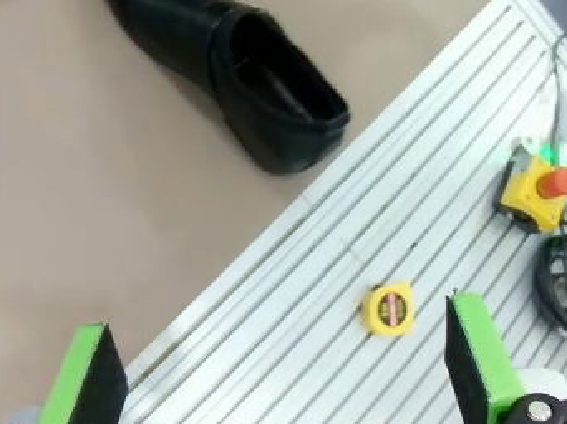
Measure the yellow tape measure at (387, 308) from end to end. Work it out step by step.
Real size ≈ 6.0 cm
Endpoints: (387, 284), (387, 337)
Size in pixels = 337 − 284 = 53 px
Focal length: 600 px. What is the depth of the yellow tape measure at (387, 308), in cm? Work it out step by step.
Distance = focal length × real size / size in pixels = 600 × 6.0 / 53 = 67.9 cm
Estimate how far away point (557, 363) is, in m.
0.746
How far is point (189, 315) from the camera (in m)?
0.604
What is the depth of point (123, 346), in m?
0.441
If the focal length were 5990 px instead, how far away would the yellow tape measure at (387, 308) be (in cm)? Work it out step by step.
Distance = focal length × real size / size in pixels = 5990 × 6.0 / 53 = 678.1 cm
